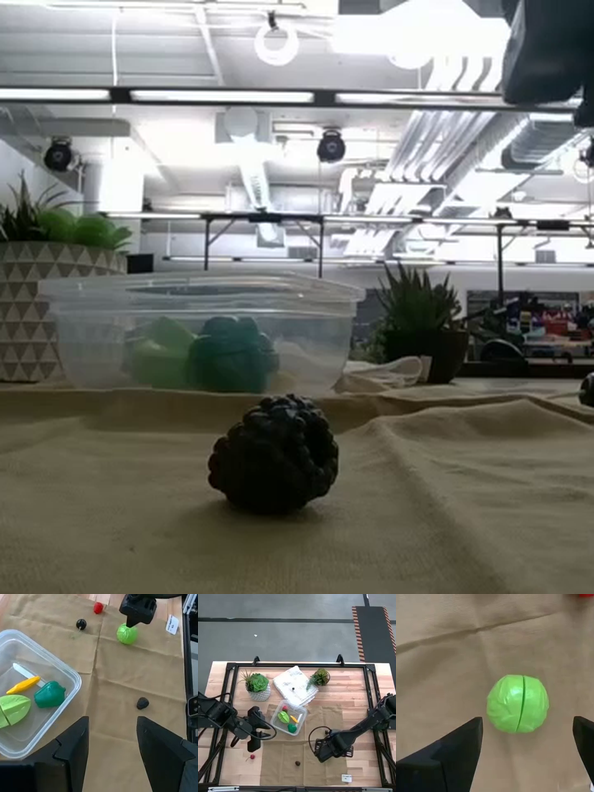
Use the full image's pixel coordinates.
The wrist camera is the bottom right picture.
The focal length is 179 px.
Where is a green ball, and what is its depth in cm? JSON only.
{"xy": [518, 704], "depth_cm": 12.9}
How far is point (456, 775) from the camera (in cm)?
6.9
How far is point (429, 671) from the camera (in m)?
0.162
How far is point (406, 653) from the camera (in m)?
0.155
